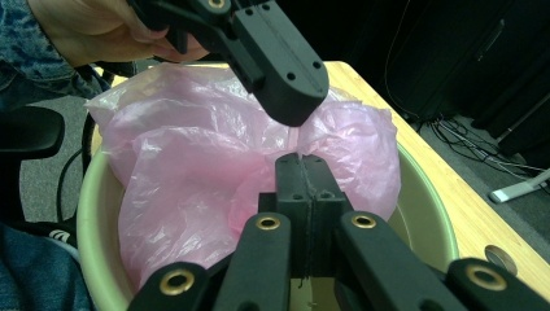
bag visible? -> Yes
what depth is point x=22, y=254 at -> 11.0 inches
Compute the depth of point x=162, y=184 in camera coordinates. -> 5.3 inches
